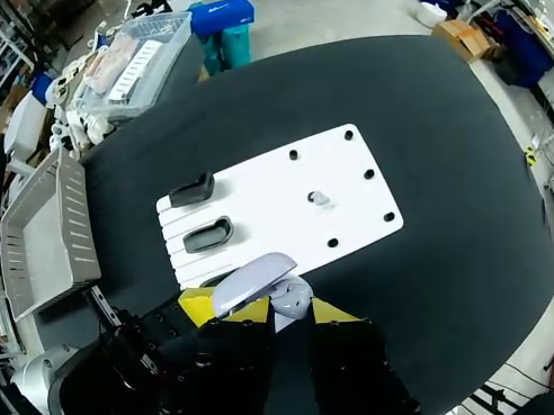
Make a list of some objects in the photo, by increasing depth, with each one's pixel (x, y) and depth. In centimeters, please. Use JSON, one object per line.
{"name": "white plastic board", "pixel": [318, 200], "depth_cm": 26.2}
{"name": "clear plastic bin", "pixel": [172, 30], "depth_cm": 50.2}
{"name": "teal bin", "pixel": [235, 41], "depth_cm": 98.3}
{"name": "teal bin", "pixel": [213, 64], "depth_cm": 114.6}

